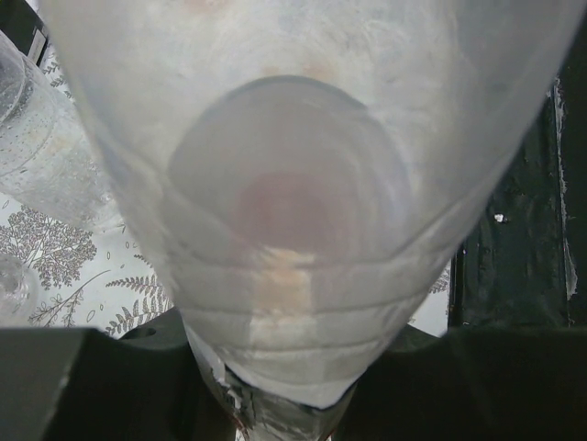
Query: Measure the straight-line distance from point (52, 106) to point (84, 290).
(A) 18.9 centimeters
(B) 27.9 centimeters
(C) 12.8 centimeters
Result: (C)
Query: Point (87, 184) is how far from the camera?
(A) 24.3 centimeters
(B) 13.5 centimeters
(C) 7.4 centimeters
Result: (A)
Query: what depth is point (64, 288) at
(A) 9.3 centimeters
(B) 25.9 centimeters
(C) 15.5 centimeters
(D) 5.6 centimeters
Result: (B)
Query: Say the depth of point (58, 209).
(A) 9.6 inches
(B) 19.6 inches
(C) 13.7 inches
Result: (A)
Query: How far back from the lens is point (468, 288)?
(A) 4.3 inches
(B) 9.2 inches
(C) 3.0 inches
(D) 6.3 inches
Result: (B)
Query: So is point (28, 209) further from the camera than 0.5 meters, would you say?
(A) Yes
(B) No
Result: (B)
